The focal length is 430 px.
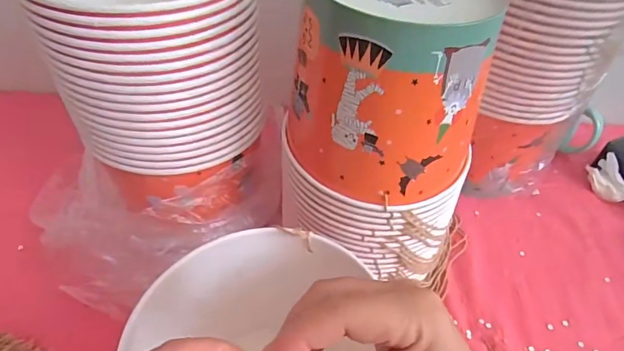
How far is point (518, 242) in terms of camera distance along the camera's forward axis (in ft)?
1.575

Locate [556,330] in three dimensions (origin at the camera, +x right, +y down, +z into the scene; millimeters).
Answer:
(242, 153, 407)

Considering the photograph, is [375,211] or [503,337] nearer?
[375,211]

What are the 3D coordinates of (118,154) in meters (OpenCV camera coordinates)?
(-0.148, -0.016, 0.344)

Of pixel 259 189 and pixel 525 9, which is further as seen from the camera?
pixel 259 189

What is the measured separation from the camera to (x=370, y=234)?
332mm

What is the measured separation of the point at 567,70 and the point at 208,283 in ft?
1.178

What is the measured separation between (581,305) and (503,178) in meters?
0.158

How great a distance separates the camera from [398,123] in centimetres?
26.5

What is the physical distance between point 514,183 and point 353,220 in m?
0.277

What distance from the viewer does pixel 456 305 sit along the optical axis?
420 mm

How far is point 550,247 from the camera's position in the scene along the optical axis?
0.473 metres

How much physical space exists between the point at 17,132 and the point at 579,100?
2.570ft

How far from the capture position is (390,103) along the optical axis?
0.844 feet

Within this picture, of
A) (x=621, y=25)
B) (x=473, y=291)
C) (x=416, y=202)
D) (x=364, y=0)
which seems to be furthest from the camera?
(x=473, y=291)

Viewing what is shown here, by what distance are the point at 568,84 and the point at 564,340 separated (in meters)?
0.248

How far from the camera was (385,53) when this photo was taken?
240 millimetres

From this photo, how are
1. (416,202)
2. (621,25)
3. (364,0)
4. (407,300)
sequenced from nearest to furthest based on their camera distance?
(407,300), (364,0), (416,202), (621,25)

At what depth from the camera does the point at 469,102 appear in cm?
27.7

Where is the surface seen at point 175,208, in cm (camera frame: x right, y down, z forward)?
(-11.3, 2.7, 37.0)

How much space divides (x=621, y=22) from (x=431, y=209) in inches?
9.46

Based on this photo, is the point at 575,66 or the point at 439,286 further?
the point at 439,286

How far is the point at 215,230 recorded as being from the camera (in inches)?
15.80
